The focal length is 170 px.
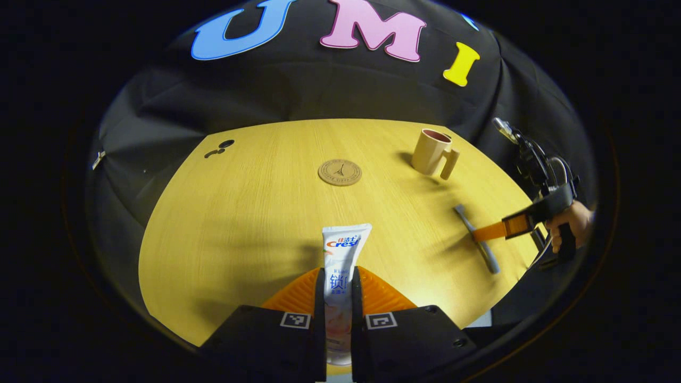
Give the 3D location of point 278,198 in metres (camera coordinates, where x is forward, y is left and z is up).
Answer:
(0.287, 0.109, -0.006)

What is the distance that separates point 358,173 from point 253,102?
42.5 cm

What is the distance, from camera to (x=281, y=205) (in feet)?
0.910

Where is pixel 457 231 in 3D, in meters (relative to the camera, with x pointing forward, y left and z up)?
(0.262, -0.224, -0.077)

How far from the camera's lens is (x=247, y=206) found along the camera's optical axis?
266mm

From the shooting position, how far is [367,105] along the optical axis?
524mm

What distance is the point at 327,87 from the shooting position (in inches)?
17.29

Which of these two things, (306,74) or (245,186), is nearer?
(245,186)

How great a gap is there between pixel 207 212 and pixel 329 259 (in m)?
0.259

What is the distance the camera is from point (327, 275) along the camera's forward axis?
0.125 meters

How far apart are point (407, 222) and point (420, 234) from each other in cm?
3.3

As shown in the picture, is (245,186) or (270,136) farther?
(270,136)

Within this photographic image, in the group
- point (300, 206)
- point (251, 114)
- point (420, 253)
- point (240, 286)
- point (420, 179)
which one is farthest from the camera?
point (251, 114)

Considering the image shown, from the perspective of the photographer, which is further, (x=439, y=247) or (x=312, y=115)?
(x=312, y=115)

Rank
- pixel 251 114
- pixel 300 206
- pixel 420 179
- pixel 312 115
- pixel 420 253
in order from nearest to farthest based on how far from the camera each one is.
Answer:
pixel 420 253 → pixel 300 206 → pixel 420 179 → pixel 251 114 → pixel 312 115

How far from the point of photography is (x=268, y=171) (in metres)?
0.339

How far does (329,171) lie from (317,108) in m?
0.320

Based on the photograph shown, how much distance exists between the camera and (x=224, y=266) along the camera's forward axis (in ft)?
0.598

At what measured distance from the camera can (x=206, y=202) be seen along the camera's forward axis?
0.257 metres

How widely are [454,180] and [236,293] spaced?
0.545 m

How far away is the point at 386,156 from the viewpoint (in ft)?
1.396

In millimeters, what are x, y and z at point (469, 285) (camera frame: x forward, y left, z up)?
(179, -212, -166)

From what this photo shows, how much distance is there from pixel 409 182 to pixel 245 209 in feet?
1.117
